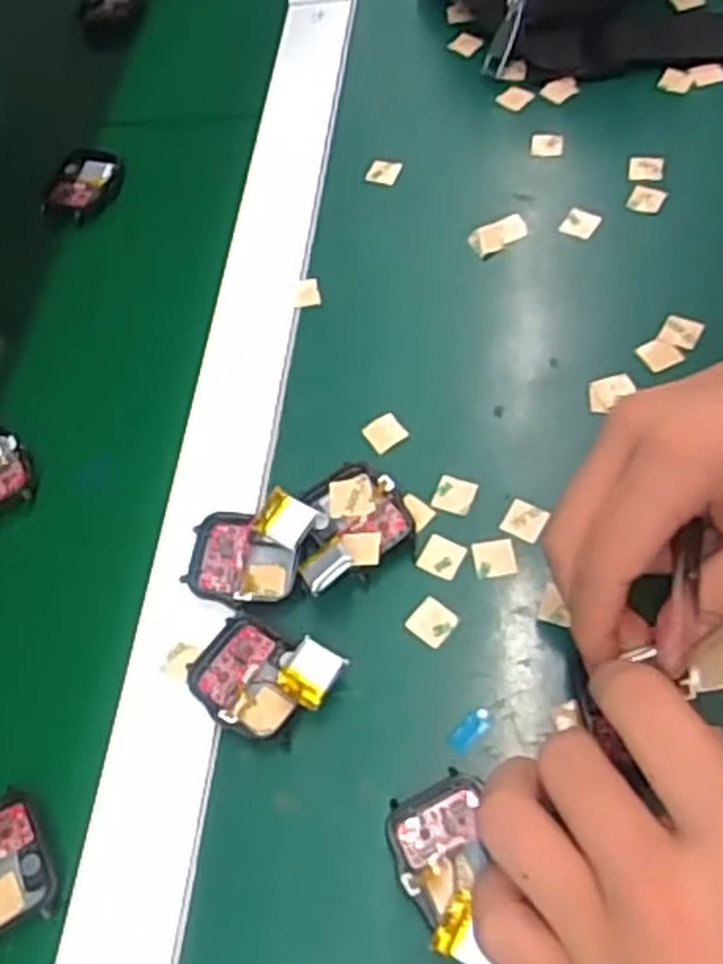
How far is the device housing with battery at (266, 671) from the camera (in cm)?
32.7
